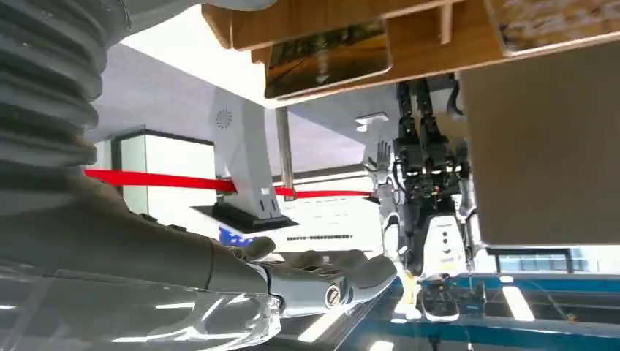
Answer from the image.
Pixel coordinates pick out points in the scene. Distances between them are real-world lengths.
Prompt: Please give distance of pixel (175, 82) from pixel (155, 136).
Response: ~1.3 meters

Prompt: Relative to the camera, is pixel (155, 136) farther off than pixel (327, 21)? (yes/no)
Response: yes

Prompt: What's the depth to pixel (430, 304)?
Response: ~2.0 meters

Prompt: Pixel (409, 291) farther than pixel (501, 79) by?
Response: ~1.8 meters

Prompt: distance from camera to pixel (268, 204)?
Response: ~1.5 meters

Prompt: what is distance of pixel (175, 82) to the camera
Response: ~2.3 meters

Prompt: Not the pixel distance, the real one: how far is pixel (430, 304) from pixel (327, 21)?
Response: ~2.2 meters

Prompt: What's the straight distance from pixel (409, 291) over to pixel (501, 79)?
Response: ~2.1 meters

